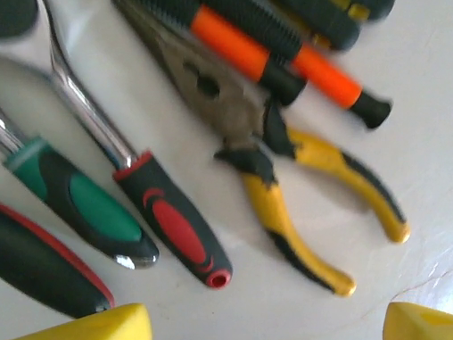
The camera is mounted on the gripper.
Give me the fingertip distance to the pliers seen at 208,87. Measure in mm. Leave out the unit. 89
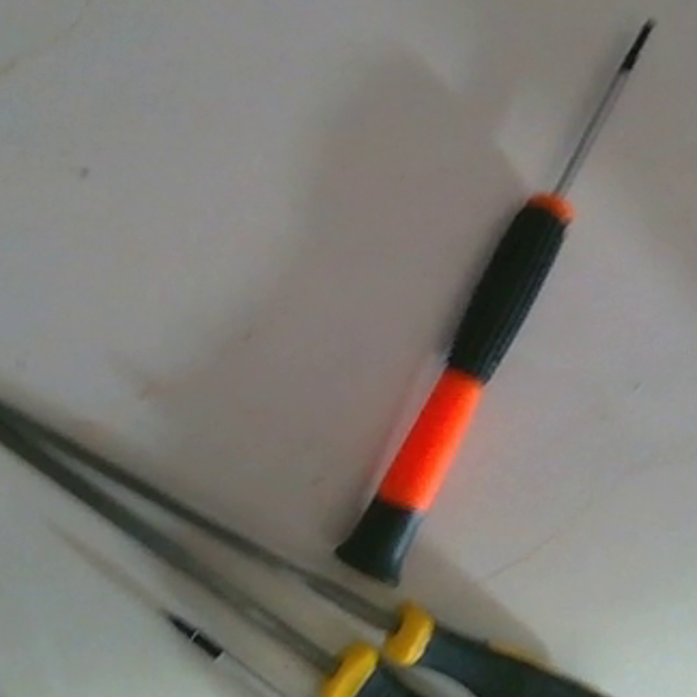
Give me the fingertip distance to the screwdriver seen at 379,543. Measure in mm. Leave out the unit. 88
